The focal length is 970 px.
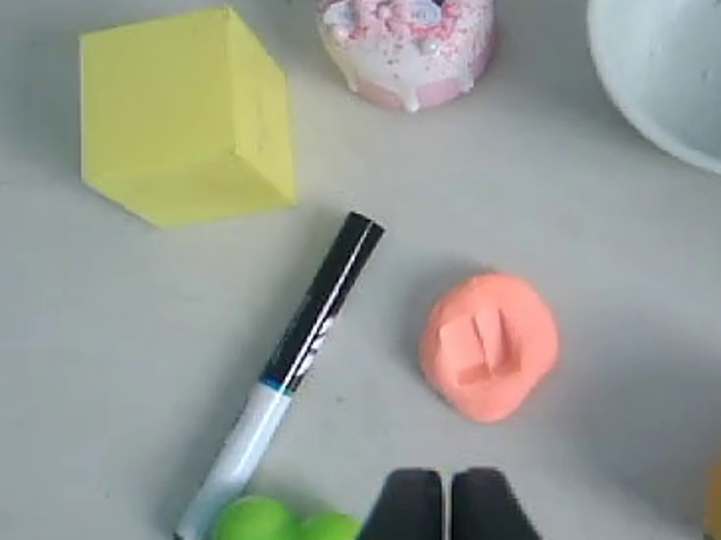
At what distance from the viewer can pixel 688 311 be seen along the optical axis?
1.155 feet

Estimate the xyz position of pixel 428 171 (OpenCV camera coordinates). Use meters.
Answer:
(0.028, -0.040, 0.397)

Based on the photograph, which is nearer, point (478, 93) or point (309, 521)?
point (309, 521)

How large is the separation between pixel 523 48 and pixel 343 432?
172mm

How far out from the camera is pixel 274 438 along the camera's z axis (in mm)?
387

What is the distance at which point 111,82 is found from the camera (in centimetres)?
37.7

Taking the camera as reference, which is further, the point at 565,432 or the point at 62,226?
the point at 62,226

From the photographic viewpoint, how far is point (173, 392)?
15.95 inches

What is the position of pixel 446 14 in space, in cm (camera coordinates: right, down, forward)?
(3.2, -9.6, 36.5)

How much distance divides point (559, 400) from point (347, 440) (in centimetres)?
8.3

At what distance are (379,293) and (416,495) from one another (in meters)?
0.284

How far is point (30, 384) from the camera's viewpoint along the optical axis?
0.425 m

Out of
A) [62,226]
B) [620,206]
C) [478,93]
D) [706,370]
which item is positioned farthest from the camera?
[62,226]

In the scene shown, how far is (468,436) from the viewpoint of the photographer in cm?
36.5

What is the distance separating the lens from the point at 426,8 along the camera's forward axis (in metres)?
0.364

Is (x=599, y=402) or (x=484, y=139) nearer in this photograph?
(x=599, y=402)

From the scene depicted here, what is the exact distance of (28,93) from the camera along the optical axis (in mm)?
462

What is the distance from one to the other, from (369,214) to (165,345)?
0.100m

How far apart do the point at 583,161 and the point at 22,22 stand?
0.892 feet

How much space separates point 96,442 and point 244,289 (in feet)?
0.282

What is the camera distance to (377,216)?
39.8cm

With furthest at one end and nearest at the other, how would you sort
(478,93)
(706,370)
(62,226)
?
(62,226) > (478,93) > (706,370)

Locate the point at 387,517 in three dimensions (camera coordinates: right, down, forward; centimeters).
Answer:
(0.3, 2.6, 10.1)
